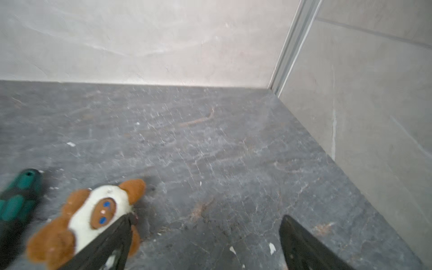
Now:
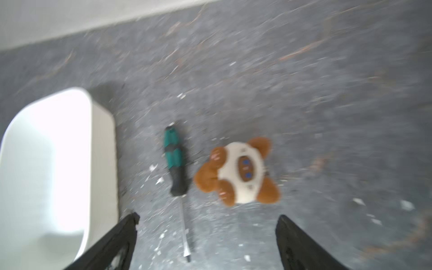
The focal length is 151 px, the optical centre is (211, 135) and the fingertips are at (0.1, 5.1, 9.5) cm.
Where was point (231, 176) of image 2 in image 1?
[79, 224]
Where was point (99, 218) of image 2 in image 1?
out of view
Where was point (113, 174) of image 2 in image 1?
out of view
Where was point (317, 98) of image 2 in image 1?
[202, 153]
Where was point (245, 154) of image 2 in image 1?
[108, 196]
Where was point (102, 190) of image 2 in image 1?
out of view
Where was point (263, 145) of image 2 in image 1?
[135, 187]
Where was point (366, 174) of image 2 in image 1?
[238, 218]
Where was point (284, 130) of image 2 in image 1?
[170, 179]
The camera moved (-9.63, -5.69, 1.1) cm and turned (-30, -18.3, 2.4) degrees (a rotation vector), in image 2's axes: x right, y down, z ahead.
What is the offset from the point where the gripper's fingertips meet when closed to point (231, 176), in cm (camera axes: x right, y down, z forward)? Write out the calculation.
Same point in image 1: (79, 224)
Lens distortion: small
Corrected for the turn = (79, 224) rotated by (30, 18.3, -2.4) degrees = (159, 132)
Shift in x = 159 - 231 = -72 px
Pixels from centre = 159 - 211 = -52 px
Depth = (focal length * move right - pixels from centre * move ahead) / shift = (151 * (-9.63) - (-52) * 1.1) / (-72) = (-1454.13 - (-57.2)) / (-72) = -1396.93 / (-72) = 19.4 cm
Right of the camera: about 2.5 cm
Down from the camera: about 4.9 cm
From the fingertips = (right, down, depth) - fingertips = (2.5, 4.9, 19.4) - (0.1, 5.1, 9.5) = (2.4, -0.2, 9.9) cm
Between the fingers? no
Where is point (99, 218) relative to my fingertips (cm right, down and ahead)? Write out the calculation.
Same point in image 1: out of view, so can't triangulate
Depth by eye: about 19.5 cm
Right of the camera: about -14.4 cm
Down from the camera: about 10.0 cm
From the fingertips = (right, down, depth) - fingertips = (-14.4, 10.0, 19.5) - (0.1, 5.1, 9.5) = (-14.5, 4.9, 10.0) cm
Between the fingers? no
